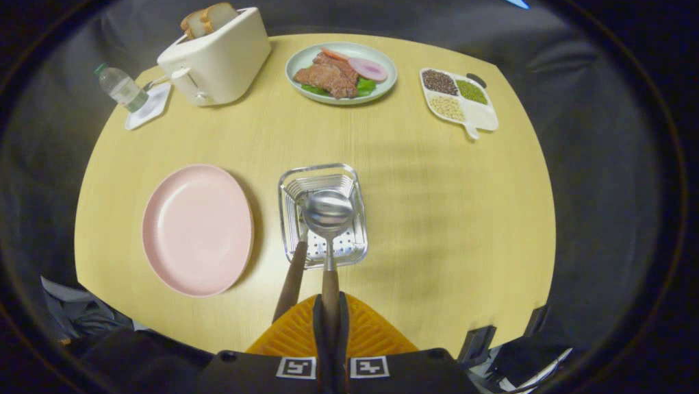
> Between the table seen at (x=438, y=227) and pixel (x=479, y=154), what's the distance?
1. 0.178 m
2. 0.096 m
1
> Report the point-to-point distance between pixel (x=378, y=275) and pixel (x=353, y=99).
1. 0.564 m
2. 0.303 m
2
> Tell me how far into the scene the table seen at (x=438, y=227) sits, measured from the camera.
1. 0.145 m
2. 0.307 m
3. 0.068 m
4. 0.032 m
2
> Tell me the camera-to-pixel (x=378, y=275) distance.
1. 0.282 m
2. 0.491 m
1
